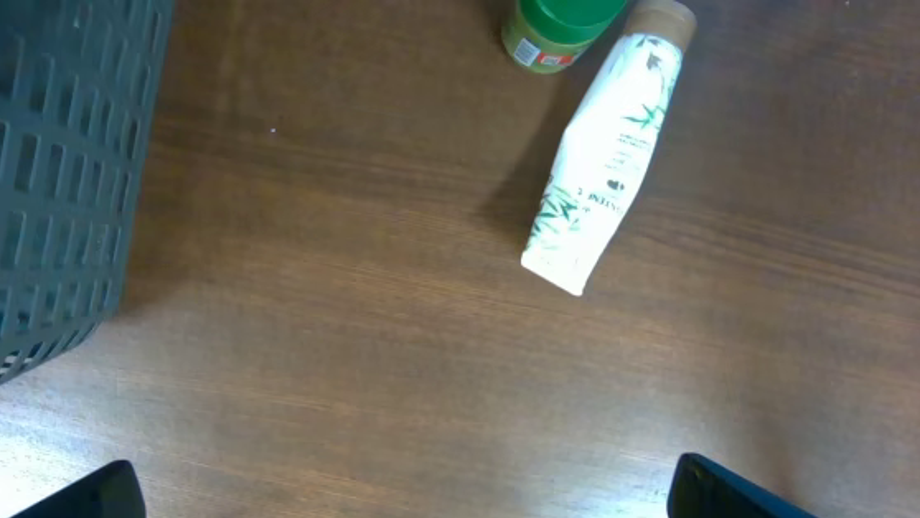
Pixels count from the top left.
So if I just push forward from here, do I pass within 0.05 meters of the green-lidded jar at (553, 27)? No
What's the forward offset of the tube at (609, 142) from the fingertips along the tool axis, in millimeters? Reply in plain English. The fingertips would draw even with the tube at (609, 142) after a forward move of 329 millimeters.
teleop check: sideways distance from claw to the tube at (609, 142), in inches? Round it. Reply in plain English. In the left-right direction, the tube at (609, 142) is displaced from the claw by 6 inches to the right.
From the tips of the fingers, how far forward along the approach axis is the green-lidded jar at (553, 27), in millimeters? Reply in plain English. Depth-wise, along the approach, the green-lidded jar at (553, 27) lies in front of the fingers by 316 millimeters.
